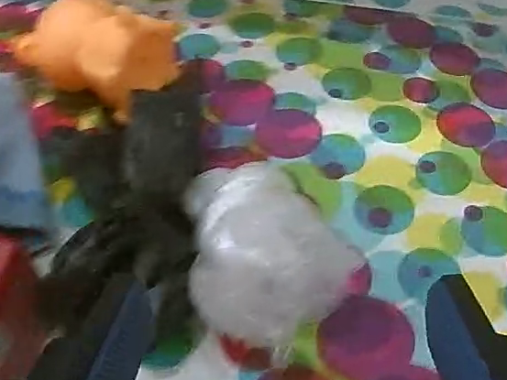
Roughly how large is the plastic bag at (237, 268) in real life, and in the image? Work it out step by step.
Physical size ≈ 4.9 cm
Edge pixels: (196, 307), (310, 202)
Size in the image = √((310 − 196)² + (307 − 202)²) = 155 px
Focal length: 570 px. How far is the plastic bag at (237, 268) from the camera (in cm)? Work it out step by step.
Distance = focal length × physical size ÷ size in the image = 570 × 4.9 ÷ 155 = 18.0 cm
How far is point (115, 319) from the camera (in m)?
0.09
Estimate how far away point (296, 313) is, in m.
0.17
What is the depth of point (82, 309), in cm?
16.4
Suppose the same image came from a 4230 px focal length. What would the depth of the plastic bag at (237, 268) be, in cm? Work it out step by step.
Distance = focal length × physical size ÷ size in the image = 4230 × 4.9 ÷ 155 = 133.7 cm
